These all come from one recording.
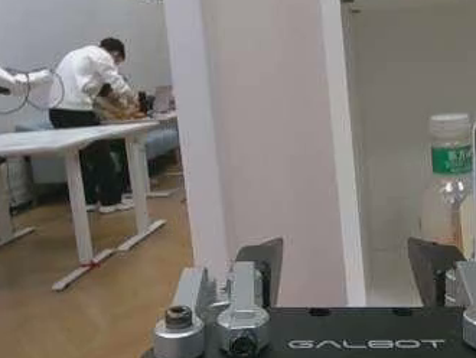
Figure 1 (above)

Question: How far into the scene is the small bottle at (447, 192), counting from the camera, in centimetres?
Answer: 54

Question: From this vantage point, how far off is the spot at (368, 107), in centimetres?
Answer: 75

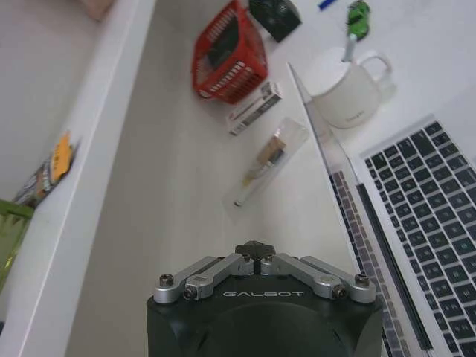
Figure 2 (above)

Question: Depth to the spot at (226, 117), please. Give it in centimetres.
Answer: 72

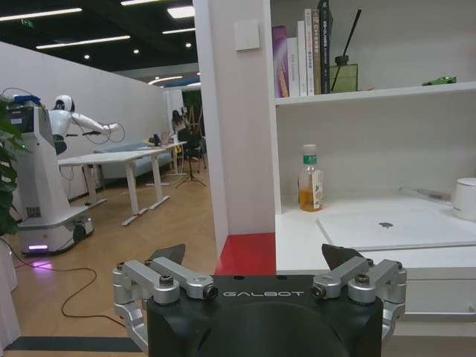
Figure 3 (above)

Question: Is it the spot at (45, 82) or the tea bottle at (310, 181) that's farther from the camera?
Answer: spot at (45, 82)

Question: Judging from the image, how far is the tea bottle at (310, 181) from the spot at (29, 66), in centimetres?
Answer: 452

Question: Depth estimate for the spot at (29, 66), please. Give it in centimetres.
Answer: 388

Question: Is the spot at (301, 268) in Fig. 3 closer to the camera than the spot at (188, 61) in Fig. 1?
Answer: Yes

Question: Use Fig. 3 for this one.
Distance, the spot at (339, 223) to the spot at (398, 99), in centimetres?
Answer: 55

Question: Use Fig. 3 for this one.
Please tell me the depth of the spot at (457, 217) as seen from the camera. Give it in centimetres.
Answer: 75

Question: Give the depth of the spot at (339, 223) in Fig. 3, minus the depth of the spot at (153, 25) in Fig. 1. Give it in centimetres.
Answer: -638

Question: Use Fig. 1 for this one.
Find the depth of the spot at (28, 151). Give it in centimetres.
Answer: 313

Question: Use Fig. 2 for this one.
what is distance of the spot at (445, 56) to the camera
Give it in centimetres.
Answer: 40

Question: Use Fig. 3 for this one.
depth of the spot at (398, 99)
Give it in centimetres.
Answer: 100

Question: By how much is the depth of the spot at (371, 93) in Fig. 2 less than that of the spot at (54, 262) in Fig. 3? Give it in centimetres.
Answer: 201

